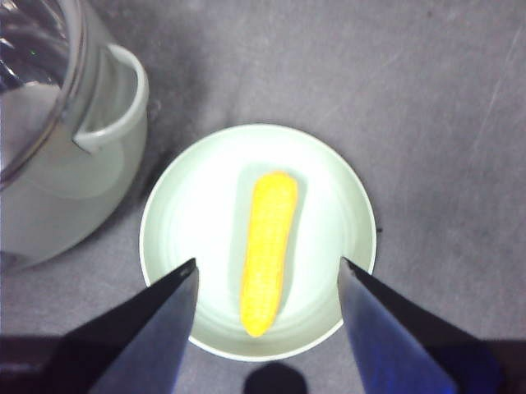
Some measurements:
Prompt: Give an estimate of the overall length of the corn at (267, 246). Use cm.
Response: 13.6 cm, roughly.

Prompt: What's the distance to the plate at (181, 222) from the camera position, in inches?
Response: Close to 13.4 in.

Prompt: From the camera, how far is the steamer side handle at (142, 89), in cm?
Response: I'd say 24.5 cm.

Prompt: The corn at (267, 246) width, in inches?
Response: 1.3 in or so.

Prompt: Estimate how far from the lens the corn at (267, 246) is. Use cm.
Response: 29.9 cm.

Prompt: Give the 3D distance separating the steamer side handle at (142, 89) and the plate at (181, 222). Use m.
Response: About 0.134 m apart.

